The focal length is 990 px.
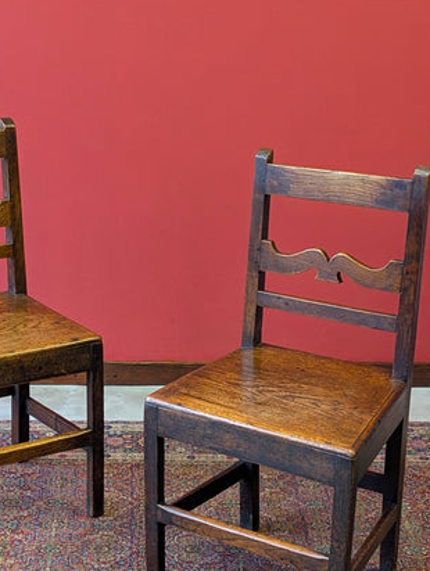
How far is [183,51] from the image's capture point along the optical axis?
3196mm

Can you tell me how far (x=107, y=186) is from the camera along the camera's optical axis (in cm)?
330

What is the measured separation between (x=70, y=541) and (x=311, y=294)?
1295mm

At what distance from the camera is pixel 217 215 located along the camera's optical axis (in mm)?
3335

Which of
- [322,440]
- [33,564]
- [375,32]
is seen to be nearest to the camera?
[322,440]

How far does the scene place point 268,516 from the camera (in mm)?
2642

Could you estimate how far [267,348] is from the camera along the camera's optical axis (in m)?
2.46

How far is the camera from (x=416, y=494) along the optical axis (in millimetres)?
2780

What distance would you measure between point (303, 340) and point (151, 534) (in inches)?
54.2

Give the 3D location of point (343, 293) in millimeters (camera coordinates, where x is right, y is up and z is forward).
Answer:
(435, -27, 3422)

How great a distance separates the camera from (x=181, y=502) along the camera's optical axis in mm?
2228

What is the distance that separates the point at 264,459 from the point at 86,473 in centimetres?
88

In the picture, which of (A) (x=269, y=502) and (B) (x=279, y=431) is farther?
(A) (x=269, y=502)

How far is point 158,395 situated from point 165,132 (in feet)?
4.42

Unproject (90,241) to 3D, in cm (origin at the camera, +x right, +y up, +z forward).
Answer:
(-42, 15, 334)

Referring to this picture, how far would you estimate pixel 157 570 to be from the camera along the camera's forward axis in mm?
2232

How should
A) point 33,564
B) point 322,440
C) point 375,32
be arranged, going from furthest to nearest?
point 375,32 → point 33,564 → point 322,440

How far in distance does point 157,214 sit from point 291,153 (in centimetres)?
49

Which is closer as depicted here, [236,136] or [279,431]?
[279,431]

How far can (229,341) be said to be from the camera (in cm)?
346

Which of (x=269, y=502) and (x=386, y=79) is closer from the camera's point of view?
(x=269, y=502)

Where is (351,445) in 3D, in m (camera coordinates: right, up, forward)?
(0.26, -0.31, 1.94)

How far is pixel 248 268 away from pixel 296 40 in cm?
112
